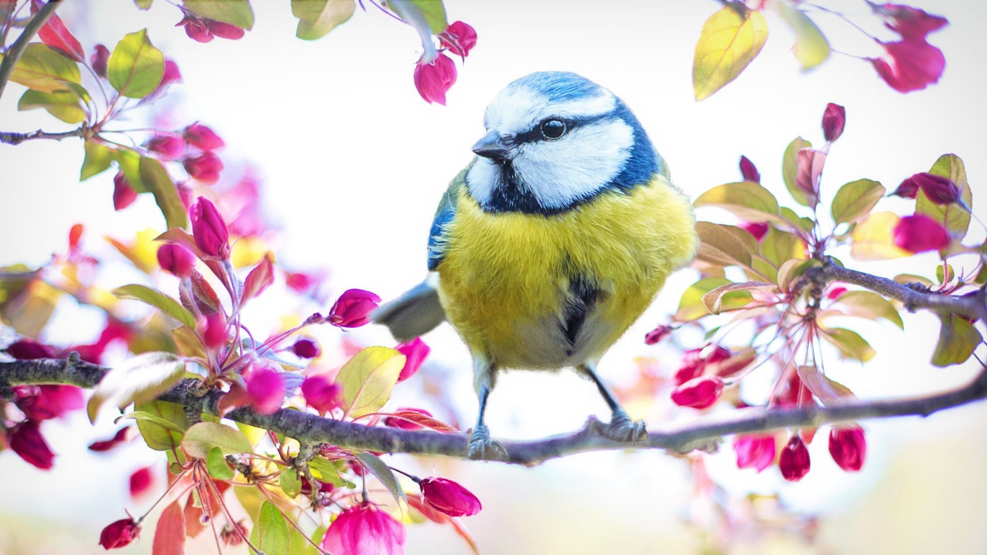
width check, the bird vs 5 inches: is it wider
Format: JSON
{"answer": false}
